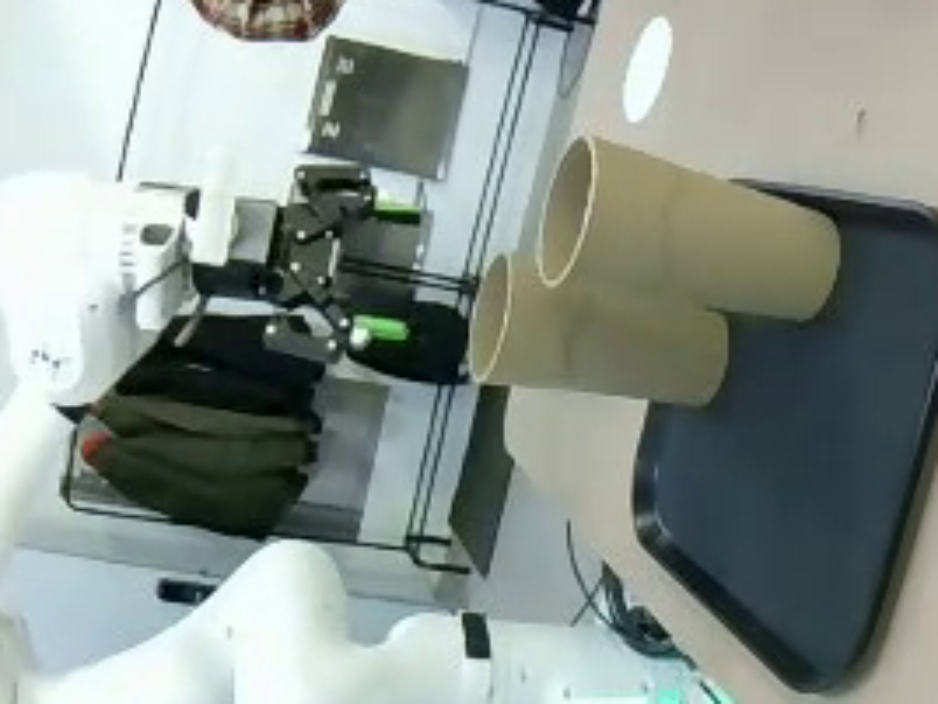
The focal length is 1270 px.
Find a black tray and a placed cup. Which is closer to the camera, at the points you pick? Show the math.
Black tray: at (778, 492), depth: about 74.6 cm
Placed cup: at (638, 222), depth: about 65.6 cm
Depths: 65.6 < 74.6
Closer to the camera: placed cup
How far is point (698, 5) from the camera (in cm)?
99.1
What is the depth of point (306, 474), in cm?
432.3
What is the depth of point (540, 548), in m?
3.87
